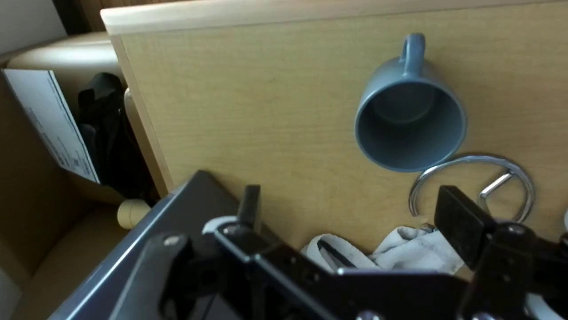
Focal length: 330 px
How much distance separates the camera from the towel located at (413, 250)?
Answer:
Roughly 43.6 centimetres.
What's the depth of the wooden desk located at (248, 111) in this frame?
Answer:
That's 40.0 centimetres.
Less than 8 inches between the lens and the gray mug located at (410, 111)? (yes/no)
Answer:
no
